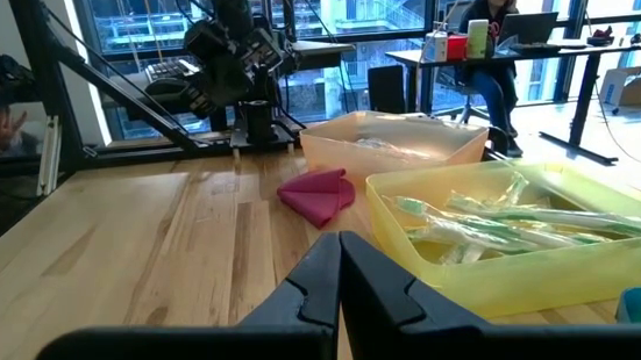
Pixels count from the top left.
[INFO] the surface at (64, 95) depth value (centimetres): 64.8
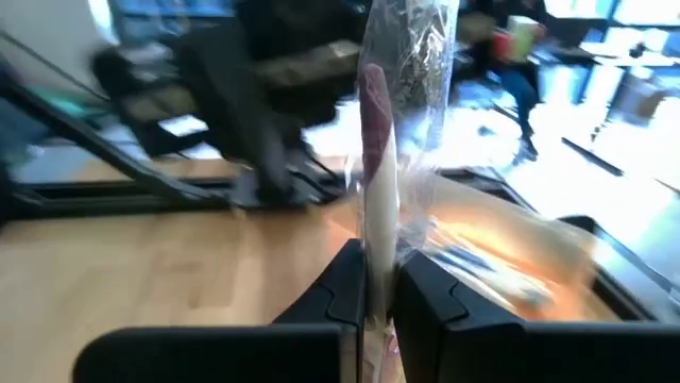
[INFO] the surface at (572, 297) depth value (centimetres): 34.8
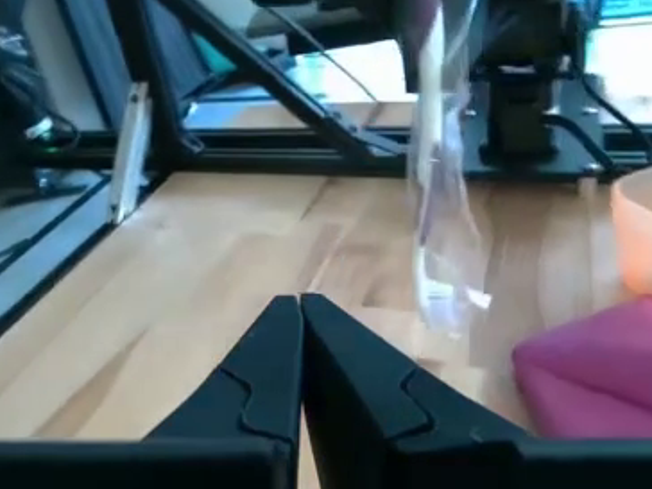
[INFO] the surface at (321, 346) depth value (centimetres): 8.3
